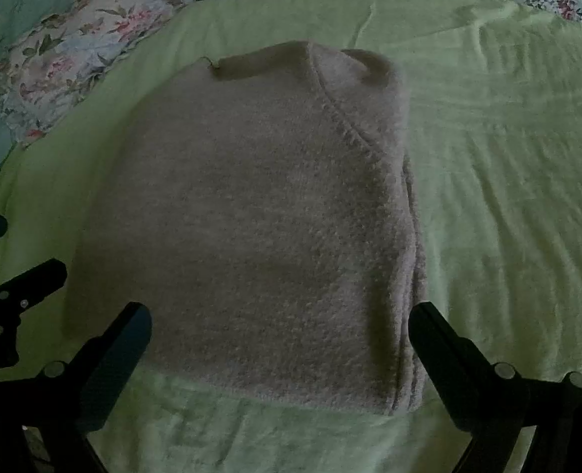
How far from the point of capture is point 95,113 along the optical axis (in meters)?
0.392

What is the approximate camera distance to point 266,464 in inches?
5.42

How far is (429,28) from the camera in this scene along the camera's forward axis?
0.929 ft

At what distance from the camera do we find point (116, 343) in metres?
0.080

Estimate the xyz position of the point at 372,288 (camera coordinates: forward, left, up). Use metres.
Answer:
(0.148, -0.040, -0.026)

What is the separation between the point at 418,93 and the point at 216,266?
0.772 ft

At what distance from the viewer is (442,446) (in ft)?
0.411

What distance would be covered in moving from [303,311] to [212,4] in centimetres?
56.0

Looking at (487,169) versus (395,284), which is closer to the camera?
(395,284)

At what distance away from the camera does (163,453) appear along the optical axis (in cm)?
14.6

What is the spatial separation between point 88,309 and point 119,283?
0.111 feet

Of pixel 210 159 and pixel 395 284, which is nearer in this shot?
pixel 395 284

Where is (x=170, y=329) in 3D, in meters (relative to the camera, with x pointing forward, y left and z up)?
(0.150, 0.063, -0.050)

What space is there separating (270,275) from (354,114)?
11.0 centimetres

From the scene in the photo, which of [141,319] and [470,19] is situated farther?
[470,19]

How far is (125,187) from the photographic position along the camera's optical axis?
184mm

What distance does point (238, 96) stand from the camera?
0.204 m

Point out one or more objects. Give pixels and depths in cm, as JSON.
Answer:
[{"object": "green sheet", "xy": [532, 185], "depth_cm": 18.1}]
